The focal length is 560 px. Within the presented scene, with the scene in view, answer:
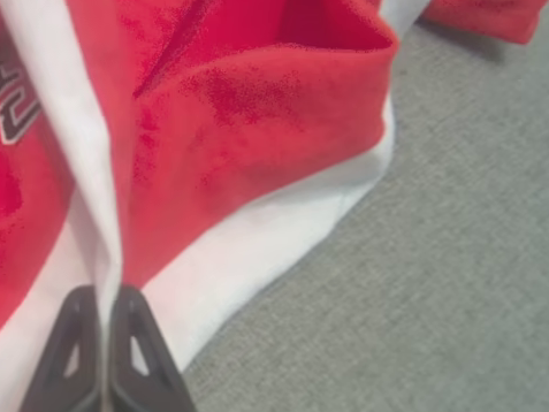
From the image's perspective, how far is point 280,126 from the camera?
0.14 metres

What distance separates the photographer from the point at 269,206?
5.58 inches

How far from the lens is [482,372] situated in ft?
0.52

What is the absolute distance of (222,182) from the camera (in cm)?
13.2

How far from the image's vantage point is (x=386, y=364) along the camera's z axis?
145mm

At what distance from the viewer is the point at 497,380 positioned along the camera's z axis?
158 mm
